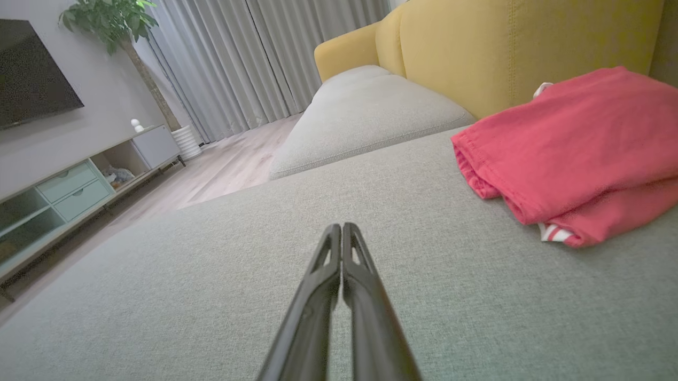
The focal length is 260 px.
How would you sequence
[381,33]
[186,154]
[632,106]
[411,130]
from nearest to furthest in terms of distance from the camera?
[632,106] < [411,130] < [381,33] < [186,154]

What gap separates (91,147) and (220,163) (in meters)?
1.069

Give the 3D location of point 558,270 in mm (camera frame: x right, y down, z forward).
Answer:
(149, 54, 171)

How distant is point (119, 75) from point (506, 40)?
352.3 cm

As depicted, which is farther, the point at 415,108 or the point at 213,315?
the point at 415,108

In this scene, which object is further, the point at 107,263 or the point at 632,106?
the point at 107,263

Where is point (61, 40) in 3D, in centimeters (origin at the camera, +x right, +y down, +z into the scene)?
(-243.0, -132.7, 225.7)

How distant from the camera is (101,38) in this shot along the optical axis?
8.509 feet

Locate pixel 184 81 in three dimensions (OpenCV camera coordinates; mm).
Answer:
(-2066, -1455, 3590)

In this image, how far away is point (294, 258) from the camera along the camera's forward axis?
0.259 metres

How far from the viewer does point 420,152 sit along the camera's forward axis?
38.8 cm

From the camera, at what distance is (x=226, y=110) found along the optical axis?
375.0 centimetres

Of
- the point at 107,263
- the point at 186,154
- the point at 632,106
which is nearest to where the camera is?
the point at 632,106

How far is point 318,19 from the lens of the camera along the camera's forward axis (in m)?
3.269

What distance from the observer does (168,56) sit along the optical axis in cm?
345.4

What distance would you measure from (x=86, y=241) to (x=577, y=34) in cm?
265.0

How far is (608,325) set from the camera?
0.450 feet

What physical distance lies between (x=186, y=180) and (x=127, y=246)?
223.0 cm

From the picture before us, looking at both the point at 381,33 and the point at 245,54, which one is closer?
the point at 381,33

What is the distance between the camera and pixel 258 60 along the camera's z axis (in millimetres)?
3467

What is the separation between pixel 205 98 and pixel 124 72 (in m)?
0.979

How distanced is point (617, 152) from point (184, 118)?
4219 millimetres

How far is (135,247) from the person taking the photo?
422 mm
